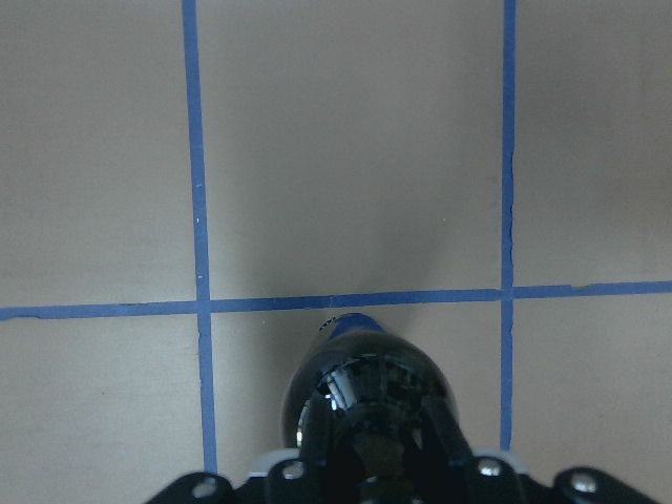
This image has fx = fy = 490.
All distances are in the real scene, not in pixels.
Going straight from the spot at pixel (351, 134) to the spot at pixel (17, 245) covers 0.265 meters.
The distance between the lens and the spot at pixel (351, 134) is 0.375 meters.
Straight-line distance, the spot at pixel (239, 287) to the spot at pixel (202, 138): 0.117 meters.
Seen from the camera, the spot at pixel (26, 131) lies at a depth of 0.357 meters.
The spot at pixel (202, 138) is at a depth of 0.367 meters.
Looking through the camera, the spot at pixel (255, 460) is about 0.387 meters away.
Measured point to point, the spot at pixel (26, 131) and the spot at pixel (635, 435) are 0.546 meters apart.
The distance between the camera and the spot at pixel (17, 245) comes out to 0.363 meters.
